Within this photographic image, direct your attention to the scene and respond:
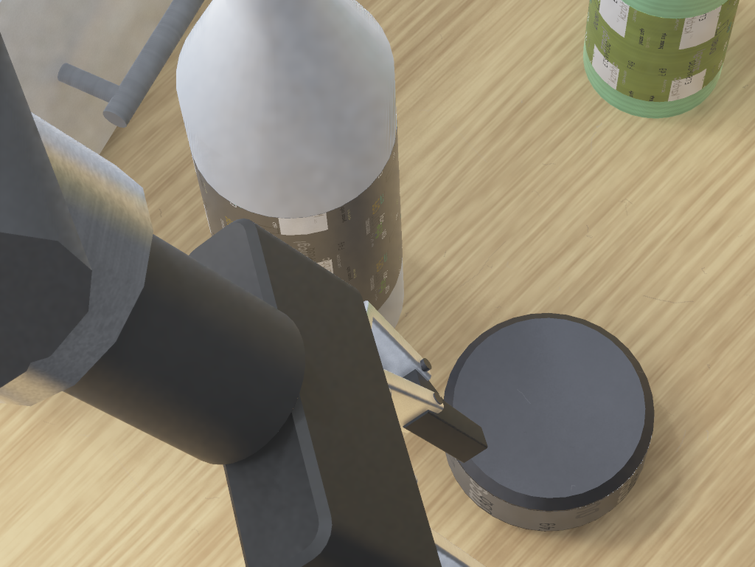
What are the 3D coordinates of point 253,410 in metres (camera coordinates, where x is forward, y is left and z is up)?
(0.549, 0.034, -0.035)

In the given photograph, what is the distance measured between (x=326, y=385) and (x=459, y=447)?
110 millimetres

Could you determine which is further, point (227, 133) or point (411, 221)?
point (411, 221)

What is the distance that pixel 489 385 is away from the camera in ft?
2.62

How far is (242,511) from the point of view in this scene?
55.8cm

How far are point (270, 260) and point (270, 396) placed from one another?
0.06 metres

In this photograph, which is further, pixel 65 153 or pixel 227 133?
pixel 227 133

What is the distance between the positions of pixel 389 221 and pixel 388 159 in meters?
0.05

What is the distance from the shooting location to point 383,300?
805 millimetres

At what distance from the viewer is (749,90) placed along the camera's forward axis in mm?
890

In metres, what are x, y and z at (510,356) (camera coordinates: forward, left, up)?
(0.802, -0.054, -0.030)

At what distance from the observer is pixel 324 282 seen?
2.053 ft

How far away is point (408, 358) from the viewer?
0.67m

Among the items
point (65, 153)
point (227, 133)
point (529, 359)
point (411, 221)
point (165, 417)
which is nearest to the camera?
point (65, 153)

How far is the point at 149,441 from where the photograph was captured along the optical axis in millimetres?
829

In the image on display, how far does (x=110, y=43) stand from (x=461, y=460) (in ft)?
0.86

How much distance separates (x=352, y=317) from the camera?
0.63m

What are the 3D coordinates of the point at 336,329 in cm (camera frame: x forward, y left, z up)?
(61.3, 1.3, -1.4)

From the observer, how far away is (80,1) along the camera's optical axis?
79.2cm

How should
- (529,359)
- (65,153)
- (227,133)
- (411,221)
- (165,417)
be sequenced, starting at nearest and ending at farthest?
(65,153)
(165,417)
(227,133)
(529,359)
(411,221)

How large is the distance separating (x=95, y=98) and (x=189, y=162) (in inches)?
2.25

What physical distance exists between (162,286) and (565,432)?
0.30 metres
